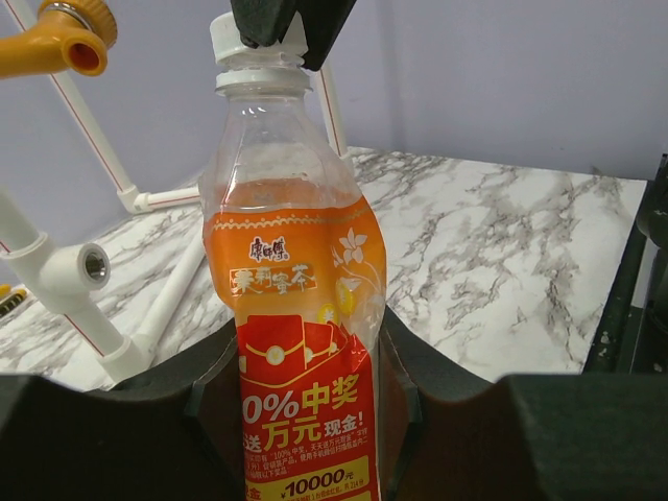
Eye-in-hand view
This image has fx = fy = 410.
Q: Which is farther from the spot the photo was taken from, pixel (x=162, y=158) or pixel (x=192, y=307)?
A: Pixel (x=162, y=158)
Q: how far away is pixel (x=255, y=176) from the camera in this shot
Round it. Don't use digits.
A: Eleven centimetres
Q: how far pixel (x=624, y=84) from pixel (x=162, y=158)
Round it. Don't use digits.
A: Seventy-four centimetres
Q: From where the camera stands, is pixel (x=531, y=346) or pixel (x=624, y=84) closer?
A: Pixel (x=531, y=346)
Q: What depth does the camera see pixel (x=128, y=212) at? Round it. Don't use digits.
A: Seventy-three centimetres
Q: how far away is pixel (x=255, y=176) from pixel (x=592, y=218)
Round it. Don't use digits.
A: Forty-nine centimetres
